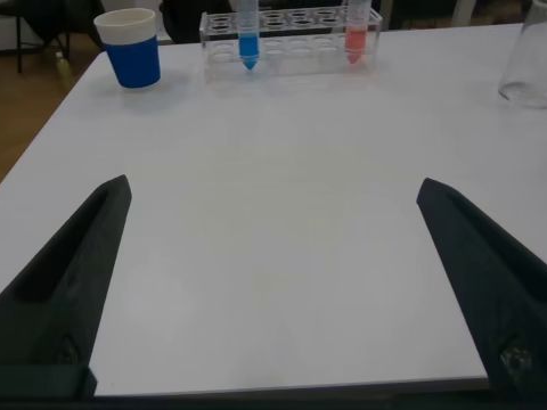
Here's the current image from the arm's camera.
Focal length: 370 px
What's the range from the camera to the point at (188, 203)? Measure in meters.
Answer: 0.329 m
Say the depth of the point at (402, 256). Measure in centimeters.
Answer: 28.6 cm
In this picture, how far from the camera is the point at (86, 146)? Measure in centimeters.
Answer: 39.6 cm
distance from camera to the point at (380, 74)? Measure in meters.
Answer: 0.523 m
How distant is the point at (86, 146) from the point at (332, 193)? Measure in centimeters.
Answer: 27.4 cm
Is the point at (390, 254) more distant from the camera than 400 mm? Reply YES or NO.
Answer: NO
